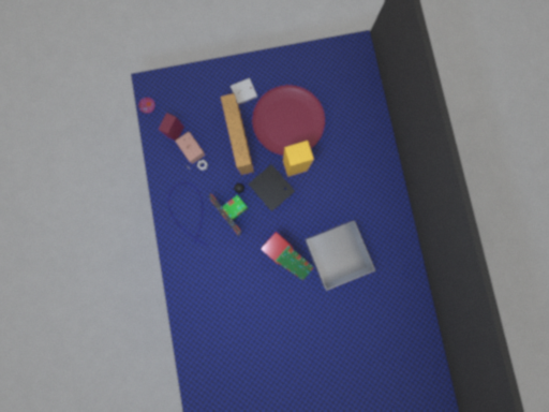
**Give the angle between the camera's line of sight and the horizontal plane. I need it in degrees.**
About 85°.

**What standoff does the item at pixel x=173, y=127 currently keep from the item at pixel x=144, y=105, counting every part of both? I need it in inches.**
About 4 in.

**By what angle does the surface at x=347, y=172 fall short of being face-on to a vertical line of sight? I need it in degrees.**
About 0°.

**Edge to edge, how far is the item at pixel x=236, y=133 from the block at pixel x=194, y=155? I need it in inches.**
About 5 in.

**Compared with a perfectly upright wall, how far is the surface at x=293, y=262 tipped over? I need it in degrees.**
About 37°.

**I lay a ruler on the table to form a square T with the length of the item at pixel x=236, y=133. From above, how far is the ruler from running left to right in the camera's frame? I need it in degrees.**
About 11°.

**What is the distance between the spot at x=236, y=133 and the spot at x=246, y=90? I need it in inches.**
About 9 in.

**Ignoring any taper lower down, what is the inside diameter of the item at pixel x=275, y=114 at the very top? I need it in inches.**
About 11 in.

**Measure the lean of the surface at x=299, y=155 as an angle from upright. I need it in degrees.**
About 90°.

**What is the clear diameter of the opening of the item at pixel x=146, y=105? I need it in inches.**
About 2 in.

